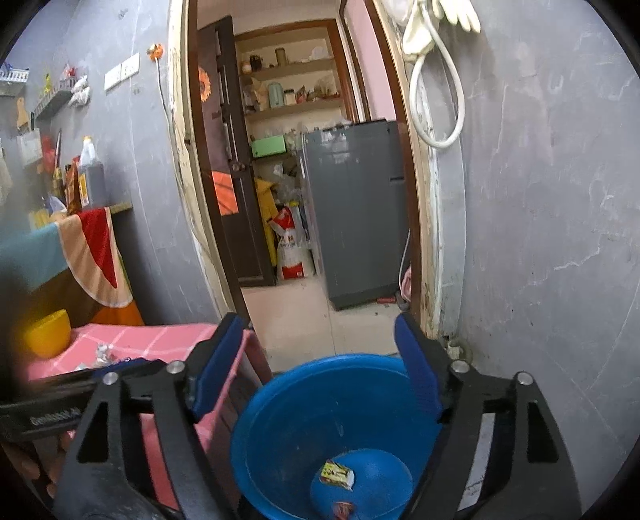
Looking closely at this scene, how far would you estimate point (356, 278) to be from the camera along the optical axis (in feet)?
3.729

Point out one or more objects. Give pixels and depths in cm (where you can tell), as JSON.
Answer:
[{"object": "yellow bowl", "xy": [46, 332]}, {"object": "white hose", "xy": [436, 100], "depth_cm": 55.4}, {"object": "grey fridge", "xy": [356, 208], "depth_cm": 103.3}, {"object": "yellow wrapper", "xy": [337, 476]}, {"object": "grey wall", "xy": [540, 240]}, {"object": "red scrap", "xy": [342, 510]}]

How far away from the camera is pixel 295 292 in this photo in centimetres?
147.2

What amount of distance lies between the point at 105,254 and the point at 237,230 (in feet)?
3.345

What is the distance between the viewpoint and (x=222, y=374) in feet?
0.289

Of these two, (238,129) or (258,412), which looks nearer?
(258,412)

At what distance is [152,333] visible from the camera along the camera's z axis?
13.05 inches

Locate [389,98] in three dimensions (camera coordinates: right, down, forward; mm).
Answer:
(395, -832, 1078)

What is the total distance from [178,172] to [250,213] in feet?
2.773

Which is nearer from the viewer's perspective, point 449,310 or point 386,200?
point 449,310

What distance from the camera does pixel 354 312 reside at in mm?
1160

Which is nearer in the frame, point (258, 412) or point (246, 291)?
point (258, 412)

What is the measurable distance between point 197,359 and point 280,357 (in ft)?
3.124

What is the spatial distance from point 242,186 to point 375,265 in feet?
2.961

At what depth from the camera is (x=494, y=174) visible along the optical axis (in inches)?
18.88

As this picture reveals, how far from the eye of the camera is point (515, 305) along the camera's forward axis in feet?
1.509

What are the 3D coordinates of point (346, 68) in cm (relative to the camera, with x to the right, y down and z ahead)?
(23.7, -143.3, 148.5)

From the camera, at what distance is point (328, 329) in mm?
1075
